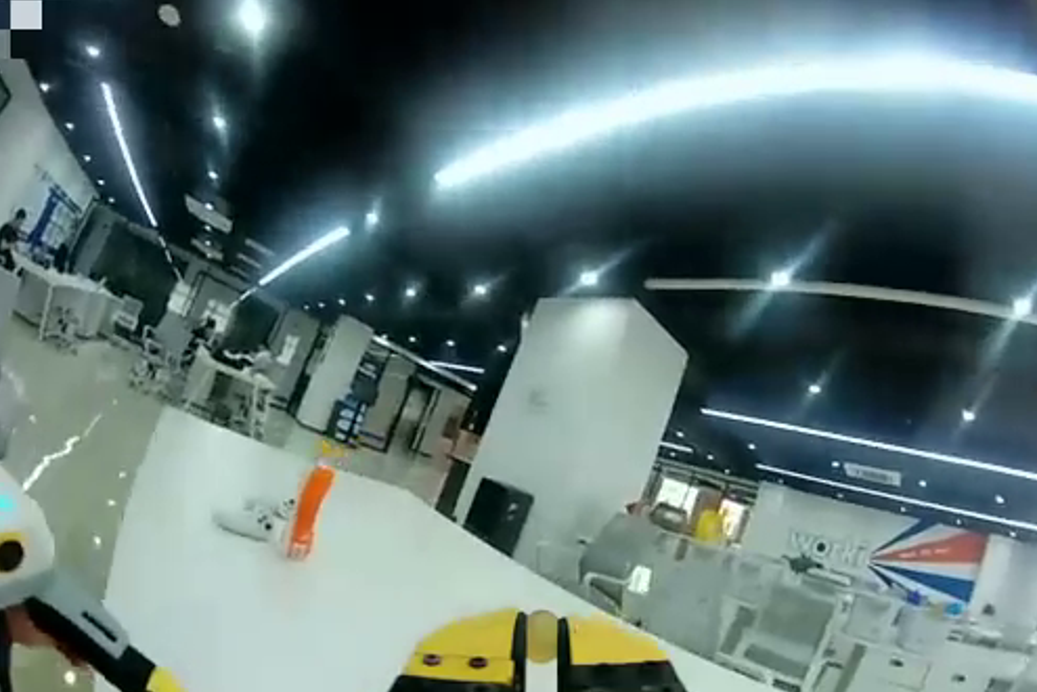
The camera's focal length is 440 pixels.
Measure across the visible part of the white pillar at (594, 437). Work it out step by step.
Real span ~ 145.7 cm
Opposite edges: (499, 400), (653, 461)
Apparent span = sqrt((653 - 499)**2 + (461 - 400)**2) = 166 px
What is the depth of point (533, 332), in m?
3.936
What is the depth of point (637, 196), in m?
2.634
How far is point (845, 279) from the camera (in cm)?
243.8
